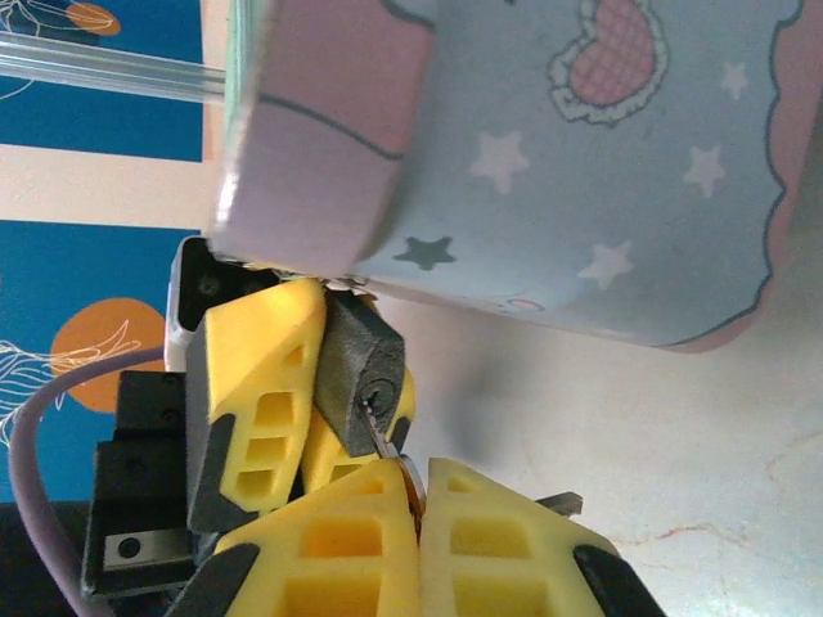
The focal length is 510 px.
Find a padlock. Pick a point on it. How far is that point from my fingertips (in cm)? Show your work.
Where the fingertips would meet: at (416, 489), depth: about 9.4 cm
Padlock: at (358, 366), depth: about 11.8 cm
Forward = object depth - fingertip depth = 11.8 - 9.4 = 2.4 cm
Right of the fingertips: about -1.3 cm
Down from the fingertips: about -2.0 cm
Straight-line distance = sqrt(forward^2 + right^2 + down^2) = sqrt(2.4^2 + (-1.3)^2 + (-2.0)^2) = 3.4 cm
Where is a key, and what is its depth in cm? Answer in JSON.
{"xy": [409, 474], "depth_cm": 8.5}
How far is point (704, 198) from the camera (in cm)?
7.3
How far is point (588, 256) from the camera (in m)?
0.074
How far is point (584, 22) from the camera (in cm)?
6.2
